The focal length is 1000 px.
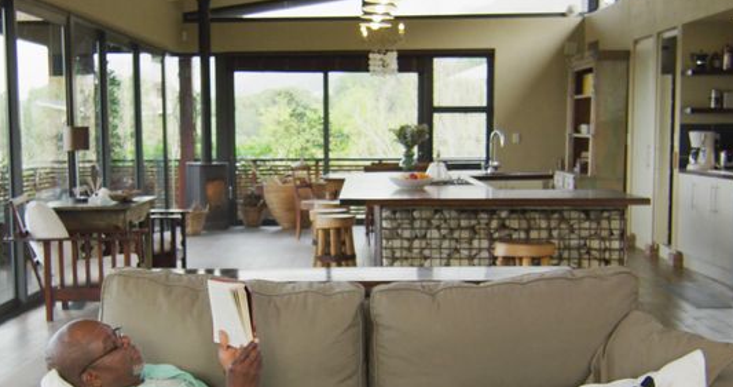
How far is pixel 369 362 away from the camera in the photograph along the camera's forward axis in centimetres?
323

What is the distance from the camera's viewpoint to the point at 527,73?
1373 cm

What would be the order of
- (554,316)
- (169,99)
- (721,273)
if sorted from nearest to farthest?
(554,316) → (721,273) → (169,99)

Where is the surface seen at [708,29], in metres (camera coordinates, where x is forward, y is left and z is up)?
(9.89, -3.28, 1.56)

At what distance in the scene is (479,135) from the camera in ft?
45.8

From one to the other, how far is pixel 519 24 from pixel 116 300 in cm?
1126

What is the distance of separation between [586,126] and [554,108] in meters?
0.90

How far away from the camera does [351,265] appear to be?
8522 millimetres

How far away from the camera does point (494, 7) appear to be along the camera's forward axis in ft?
45.5

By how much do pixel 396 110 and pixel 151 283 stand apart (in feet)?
35.9

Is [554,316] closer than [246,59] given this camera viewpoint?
Yes

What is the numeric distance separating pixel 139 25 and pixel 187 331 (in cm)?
838

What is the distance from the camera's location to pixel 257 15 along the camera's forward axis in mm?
13830

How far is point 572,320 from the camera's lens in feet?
10.5

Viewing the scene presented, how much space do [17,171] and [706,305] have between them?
5.39 m

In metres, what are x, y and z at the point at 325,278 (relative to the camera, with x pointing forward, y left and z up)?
(3.90, 0.16, -0.34)

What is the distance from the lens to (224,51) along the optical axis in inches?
542

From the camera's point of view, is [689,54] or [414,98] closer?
[689,54]

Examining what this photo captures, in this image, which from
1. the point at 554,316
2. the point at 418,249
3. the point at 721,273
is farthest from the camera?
the point at 721,273

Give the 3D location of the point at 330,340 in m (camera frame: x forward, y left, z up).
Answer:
(3.09, 0.11, -0.46)

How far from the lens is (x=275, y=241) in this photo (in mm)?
12180

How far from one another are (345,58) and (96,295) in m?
7.35

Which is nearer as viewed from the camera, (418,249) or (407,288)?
(407,288)
